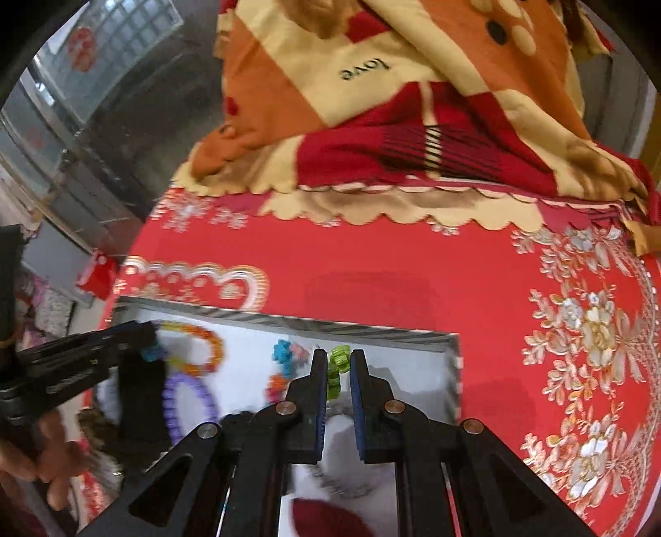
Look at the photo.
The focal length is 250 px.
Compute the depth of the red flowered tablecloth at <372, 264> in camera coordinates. 0.197 m.
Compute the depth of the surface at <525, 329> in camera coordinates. 0.144 m.
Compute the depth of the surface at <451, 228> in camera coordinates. 0.192 m.
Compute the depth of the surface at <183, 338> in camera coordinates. 0.204 m.
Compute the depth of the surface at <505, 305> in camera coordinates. 0.156 m.
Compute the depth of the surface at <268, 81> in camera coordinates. 0.228 m.
